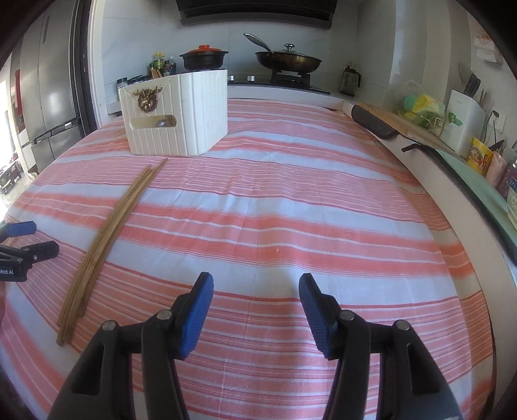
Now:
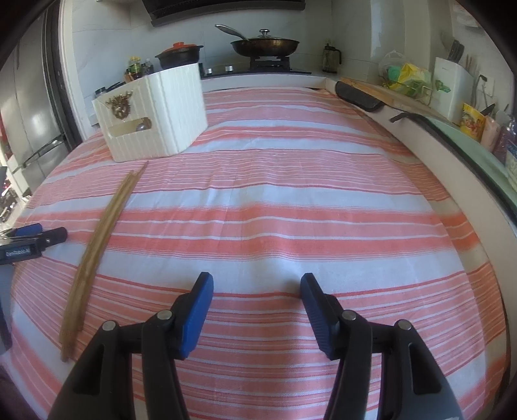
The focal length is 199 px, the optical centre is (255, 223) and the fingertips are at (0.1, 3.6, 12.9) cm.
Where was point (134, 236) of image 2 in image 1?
[150, 230]
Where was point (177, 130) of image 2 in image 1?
[200, 132]
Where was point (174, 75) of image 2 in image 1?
[205, 78]
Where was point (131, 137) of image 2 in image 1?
[153, 132]
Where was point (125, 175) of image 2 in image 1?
[143, 169]
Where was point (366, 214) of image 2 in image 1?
[373, 236]
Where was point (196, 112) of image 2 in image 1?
[220, 117]
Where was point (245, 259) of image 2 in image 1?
[260, 265]
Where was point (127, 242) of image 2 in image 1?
[141, 234]
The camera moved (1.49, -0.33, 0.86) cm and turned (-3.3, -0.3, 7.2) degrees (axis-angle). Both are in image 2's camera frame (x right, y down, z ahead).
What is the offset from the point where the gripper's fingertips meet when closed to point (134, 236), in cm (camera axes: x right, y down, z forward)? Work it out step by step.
Same point in image 1: (150, 230)
Lens distortion: too large to triangulate
Depth by eye ≈ 15.8 cm
Right of the camera ≈ -11.0 cm
Down from the camera ≈ 1.2 cm
From the fingertips = (right, down, depth) - fingertips = (-11.0, 1.2, 15.8) - (0.1, 3.6, 12.9) = (-11.1, -2.4, 2.9) cm
Between the fingers? no
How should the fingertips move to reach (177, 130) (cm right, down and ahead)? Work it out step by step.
Same point in image 1: (200, 132)
Lens distortion: too large to triangulate
Depth by eye ≈ 23.6 cm
Right of the camera ≈ -10.6 cm
Down from the camera ≈ -12.7 cm
From the fingertips = (right, down, depth) - fingertips = (-10.6, -12.7, 23.6) - (0.1, 3.6, 12.9) = (-10.7, -16.3, 10.7) cm
Between the fingers? no
